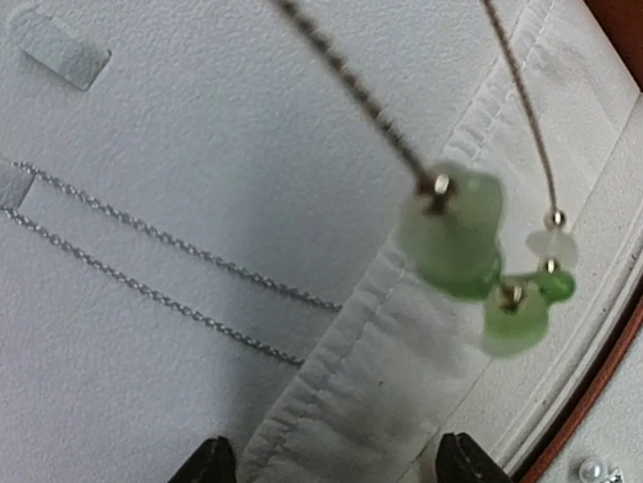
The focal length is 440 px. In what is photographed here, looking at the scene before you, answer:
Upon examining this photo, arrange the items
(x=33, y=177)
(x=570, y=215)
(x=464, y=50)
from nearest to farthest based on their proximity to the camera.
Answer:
(x=33, y=177), (x=464, y=50), (x=570, y=215)

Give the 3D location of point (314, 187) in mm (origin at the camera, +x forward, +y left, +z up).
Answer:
(83, 1, 10)

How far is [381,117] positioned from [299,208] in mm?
24

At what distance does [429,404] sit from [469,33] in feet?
0.30

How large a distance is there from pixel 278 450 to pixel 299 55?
0.09 meters

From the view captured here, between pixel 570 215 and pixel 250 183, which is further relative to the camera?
pixel 570 215

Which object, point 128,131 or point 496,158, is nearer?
point 128,131

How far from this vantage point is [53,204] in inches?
2.56

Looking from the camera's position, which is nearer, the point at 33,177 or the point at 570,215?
the point at 33,177

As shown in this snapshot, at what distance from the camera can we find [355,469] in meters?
0.10

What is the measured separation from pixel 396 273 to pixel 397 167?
0.074 ft

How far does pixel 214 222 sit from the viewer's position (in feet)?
0.26

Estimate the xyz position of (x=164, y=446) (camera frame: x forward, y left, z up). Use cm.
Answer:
(8.6, 3.5, -4.6)

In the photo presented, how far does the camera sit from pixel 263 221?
81 millimetres

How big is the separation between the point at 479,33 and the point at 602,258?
0.07 m

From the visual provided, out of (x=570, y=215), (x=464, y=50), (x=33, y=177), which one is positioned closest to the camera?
(x=33, y=177)

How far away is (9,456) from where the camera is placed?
2.86 inches

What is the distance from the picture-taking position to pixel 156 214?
0.239 ft

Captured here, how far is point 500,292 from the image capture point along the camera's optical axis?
105mm

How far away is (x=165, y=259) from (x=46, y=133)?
0.03 meters

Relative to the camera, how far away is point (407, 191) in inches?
3.52

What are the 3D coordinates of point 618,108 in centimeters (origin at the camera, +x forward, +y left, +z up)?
(10.8, -9.0, 4.0)

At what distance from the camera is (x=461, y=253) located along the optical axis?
0.309 ft
